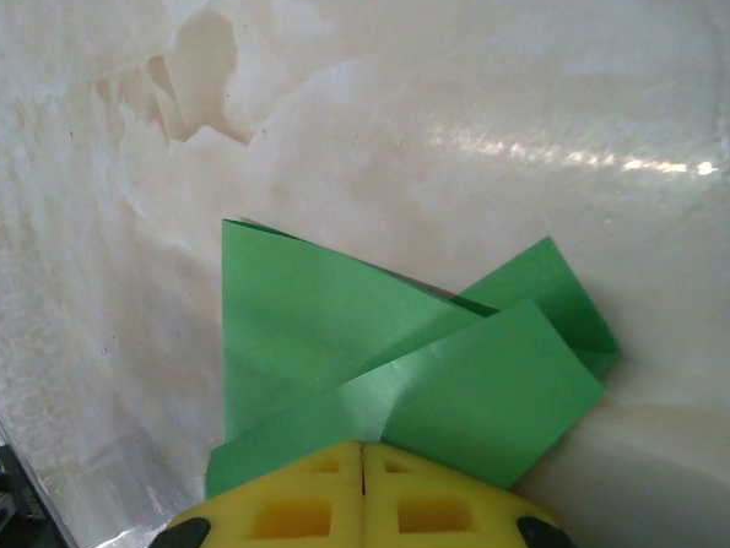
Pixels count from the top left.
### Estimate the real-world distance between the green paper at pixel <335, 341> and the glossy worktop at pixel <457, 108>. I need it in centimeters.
About 4.8 centimeters, straight-line.

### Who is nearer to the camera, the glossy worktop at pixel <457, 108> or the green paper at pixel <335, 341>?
It's the glossy worktop.

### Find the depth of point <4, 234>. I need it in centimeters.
About 27.5 centimeters.

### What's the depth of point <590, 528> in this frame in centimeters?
I'd say 6.6 centimeters.

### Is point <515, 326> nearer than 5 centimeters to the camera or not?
no

